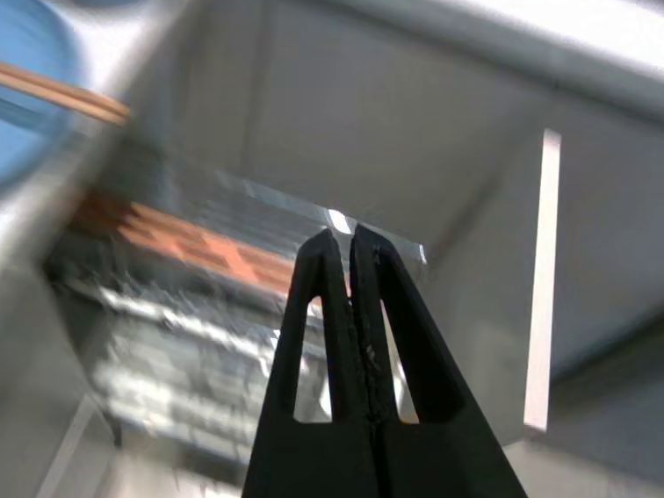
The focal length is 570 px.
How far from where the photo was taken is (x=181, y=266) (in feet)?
2.267

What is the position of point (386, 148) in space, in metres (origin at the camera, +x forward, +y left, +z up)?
(0.747, -0.067, 0.129)

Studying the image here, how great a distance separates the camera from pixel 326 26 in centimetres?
62.0

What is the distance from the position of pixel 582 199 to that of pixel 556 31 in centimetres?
27.5

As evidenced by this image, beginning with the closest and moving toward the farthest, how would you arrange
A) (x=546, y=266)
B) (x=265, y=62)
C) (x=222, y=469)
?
1. (x=546, y=266)
2. (x=265, y=62)
3. (x=222, y=469)

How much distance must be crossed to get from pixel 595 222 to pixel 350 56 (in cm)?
39.8

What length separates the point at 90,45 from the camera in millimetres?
409

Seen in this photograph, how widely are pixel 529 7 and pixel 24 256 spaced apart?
487 mm

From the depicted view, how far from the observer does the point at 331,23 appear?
61.4 centimetres

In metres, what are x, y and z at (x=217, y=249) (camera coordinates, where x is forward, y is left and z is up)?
(0.674, 0.141, -0.001)

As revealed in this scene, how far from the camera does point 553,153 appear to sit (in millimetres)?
569

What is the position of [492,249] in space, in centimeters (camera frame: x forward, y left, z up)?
(60.4, -16.4, -0.1)

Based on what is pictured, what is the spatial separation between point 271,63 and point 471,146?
26.1cm

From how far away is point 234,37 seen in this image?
657 mm

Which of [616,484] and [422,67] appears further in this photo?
[616,484]

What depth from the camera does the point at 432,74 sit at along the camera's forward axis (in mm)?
638

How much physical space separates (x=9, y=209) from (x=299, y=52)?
413 millimetres

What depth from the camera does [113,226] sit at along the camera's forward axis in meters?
0.668

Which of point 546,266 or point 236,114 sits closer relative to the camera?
point 546,266

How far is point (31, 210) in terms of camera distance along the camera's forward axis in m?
0.331

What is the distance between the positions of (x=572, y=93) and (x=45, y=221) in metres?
0.533

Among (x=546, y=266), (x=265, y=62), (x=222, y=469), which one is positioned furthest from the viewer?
(x=222, y=469)

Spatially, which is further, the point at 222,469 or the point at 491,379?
the point at 222,469
